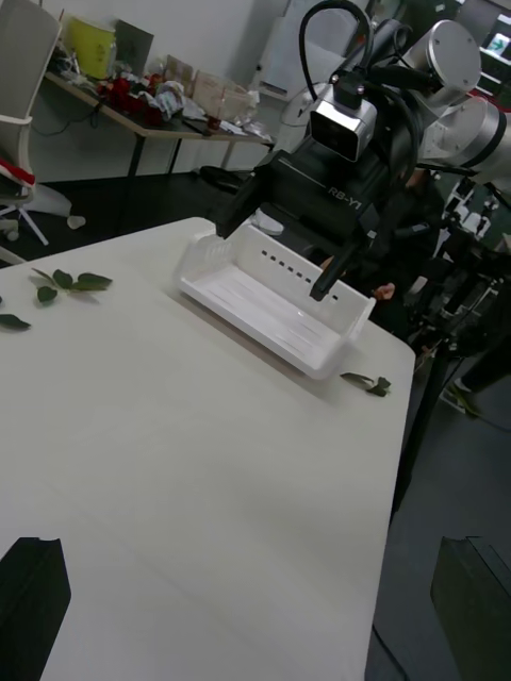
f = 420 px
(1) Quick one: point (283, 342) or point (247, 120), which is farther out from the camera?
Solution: Point (247, 120) is deeper.
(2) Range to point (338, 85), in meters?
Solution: It's about 0.33 m away.
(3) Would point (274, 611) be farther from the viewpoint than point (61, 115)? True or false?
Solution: false
